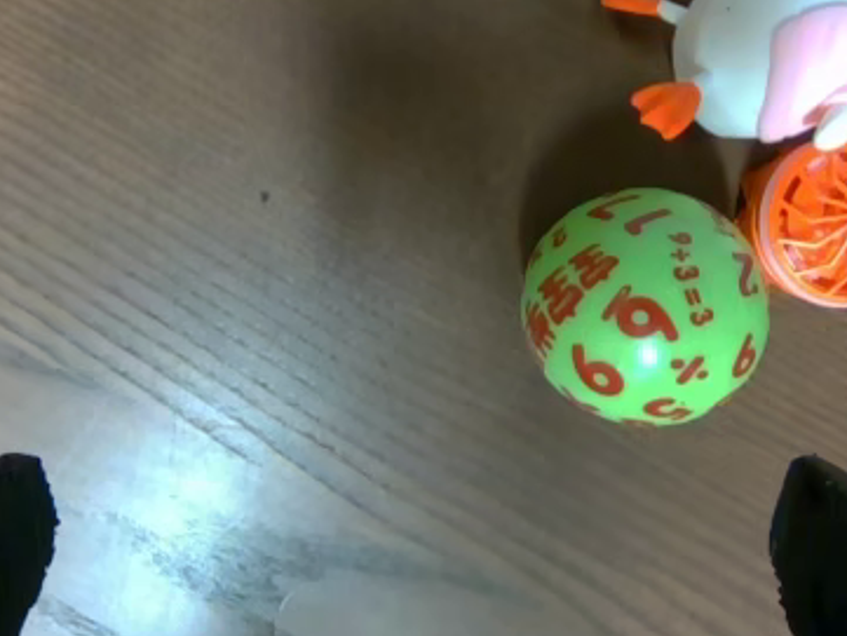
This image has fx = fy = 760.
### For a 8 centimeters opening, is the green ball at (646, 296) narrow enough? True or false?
true

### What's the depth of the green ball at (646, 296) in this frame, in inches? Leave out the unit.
7.3

